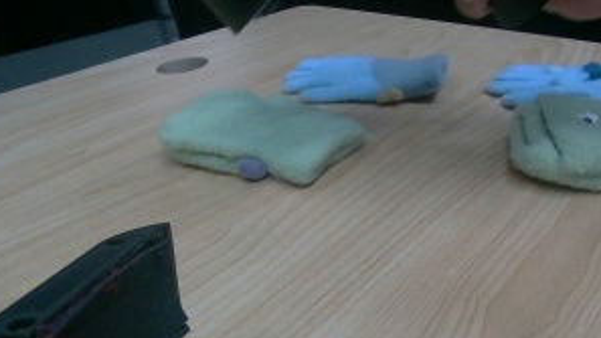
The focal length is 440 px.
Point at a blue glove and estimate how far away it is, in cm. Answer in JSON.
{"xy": [369, 77], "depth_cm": 33.7}
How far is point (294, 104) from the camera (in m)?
0.284
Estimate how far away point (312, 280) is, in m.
0.183
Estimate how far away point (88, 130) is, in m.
0.321
